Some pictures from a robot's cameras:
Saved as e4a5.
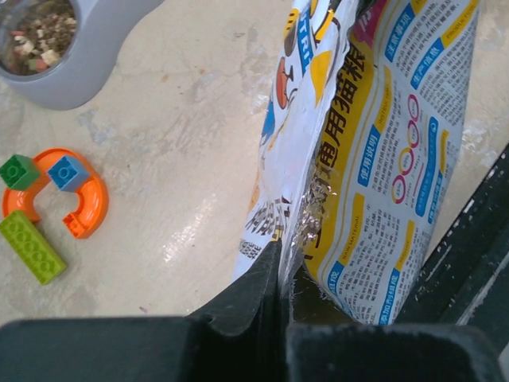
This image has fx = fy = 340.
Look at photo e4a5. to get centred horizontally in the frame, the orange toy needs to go right.
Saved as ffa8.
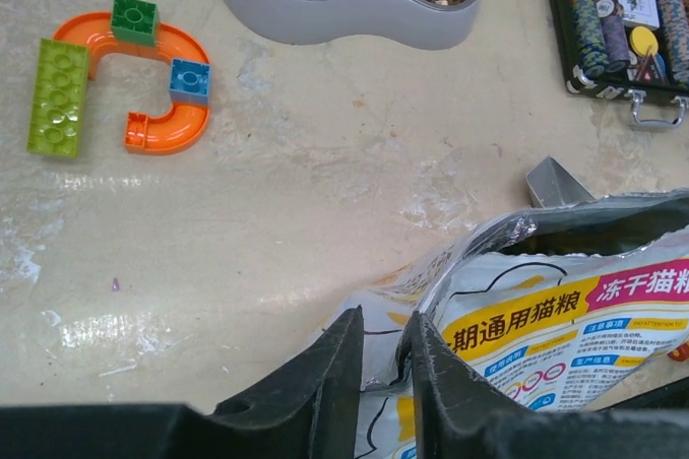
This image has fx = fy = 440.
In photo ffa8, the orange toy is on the left.
